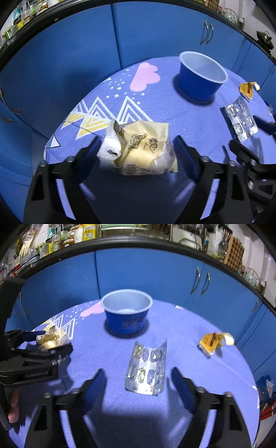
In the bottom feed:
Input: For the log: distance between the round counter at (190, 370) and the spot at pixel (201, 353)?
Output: 4.6 cm
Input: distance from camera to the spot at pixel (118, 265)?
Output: 25.0 cm
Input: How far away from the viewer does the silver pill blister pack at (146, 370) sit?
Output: 14.0 cm
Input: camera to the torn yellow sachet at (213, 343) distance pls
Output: 15.3 cm
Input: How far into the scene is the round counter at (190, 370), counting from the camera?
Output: 14.4 cm
